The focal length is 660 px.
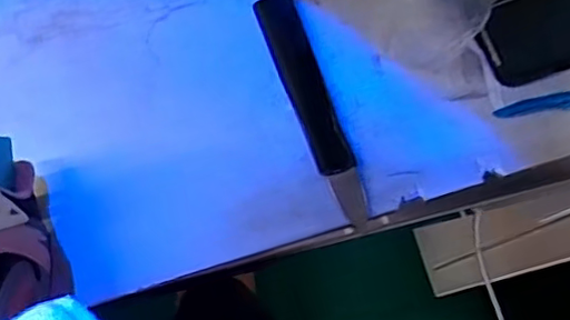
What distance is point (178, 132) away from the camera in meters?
0.44

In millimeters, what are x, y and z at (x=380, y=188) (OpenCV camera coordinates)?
(60, 19, 444)

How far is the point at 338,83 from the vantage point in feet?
1.50

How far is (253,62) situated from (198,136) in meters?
0.07

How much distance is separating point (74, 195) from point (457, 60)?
0.27 meters

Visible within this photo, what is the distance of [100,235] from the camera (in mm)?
416

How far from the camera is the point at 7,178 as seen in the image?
36.2 cm

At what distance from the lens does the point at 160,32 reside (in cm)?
46.1

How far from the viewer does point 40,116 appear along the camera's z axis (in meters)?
0.43

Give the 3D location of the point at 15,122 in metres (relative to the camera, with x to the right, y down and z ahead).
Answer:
(-0.185, -0.026, 0.431)

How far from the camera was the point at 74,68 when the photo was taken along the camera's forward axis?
44.8 centimetres

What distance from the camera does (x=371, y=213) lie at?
0.44m

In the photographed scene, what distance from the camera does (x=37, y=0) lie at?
1.493ft

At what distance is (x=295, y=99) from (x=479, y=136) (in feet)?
0.41

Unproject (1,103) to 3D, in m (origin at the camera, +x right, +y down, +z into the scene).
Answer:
(-0.196, -0.039, 0.433)
